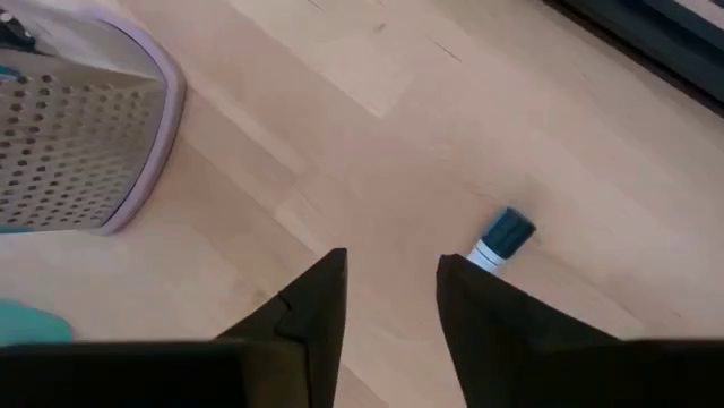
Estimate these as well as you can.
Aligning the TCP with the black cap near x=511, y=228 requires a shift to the right.
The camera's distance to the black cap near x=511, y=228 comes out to 19.8 centimetres.
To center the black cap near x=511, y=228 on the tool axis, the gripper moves 7.2 centimetres to the right and 2.7 centimetres down.
